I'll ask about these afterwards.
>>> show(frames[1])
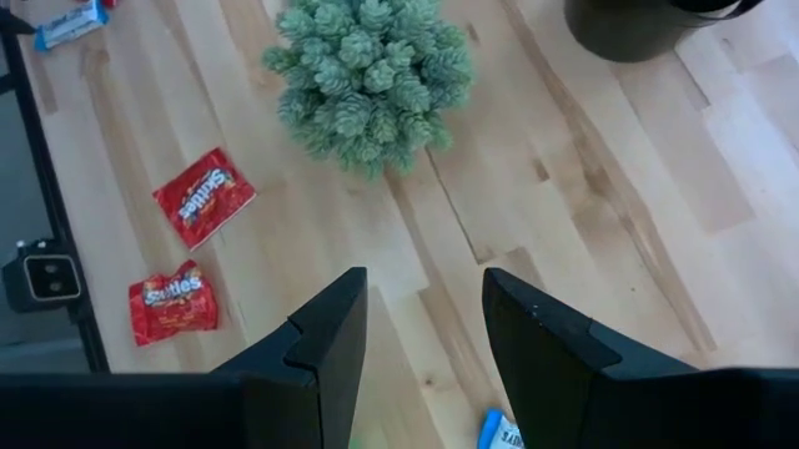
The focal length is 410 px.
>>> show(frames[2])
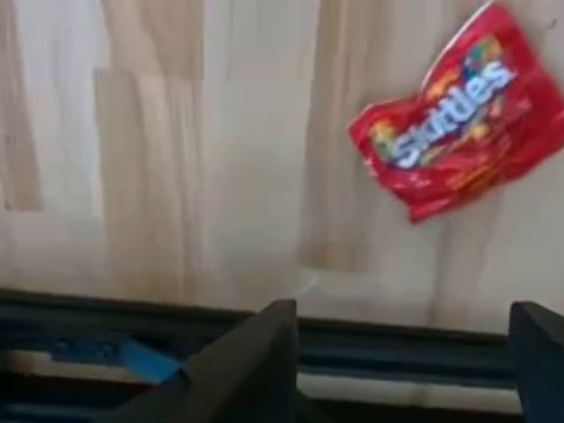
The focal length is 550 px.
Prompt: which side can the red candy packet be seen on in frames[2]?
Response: Right.

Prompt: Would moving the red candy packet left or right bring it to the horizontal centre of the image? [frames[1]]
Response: Right.

